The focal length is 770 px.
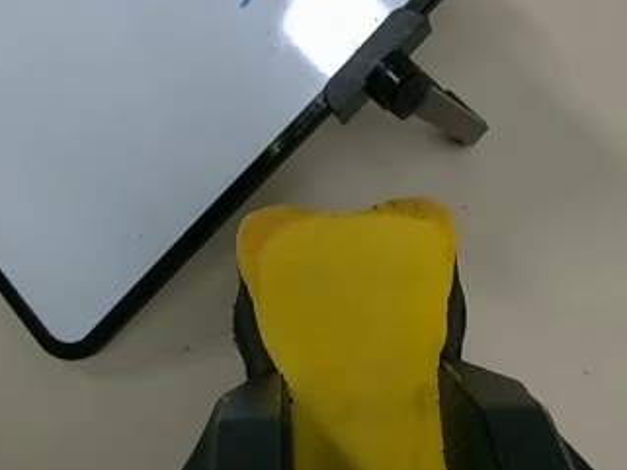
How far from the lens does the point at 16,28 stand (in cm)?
23.1

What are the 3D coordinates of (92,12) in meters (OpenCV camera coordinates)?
(-0.063, -0.063, 0.225)

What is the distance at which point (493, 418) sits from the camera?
76 mm

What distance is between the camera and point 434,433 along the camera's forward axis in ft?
0.298

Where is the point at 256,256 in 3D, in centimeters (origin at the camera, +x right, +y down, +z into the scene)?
(-0.8, 0.3, 10.2)

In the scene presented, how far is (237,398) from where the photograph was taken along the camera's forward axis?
85 millimetres

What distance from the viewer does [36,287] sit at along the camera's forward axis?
224 mm

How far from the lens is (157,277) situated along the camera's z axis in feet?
0.709

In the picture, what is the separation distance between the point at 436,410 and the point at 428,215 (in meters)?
0.028

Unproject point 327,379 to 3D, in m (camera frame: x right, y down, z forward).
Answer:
(0.002, 0.018, 0.093)

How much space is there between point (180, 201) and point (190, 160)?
0.012 meters

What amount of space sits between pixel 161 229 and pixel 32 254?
1.64 inches

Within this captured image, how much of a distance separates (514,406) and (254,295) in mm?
37

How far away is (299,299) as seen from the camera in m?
0.098

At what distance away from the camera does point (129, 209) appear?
21.9 centimetres

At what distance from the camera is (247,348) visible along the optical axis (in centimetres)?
10.3

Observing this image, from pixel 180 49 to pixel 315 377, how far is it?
0.483ft
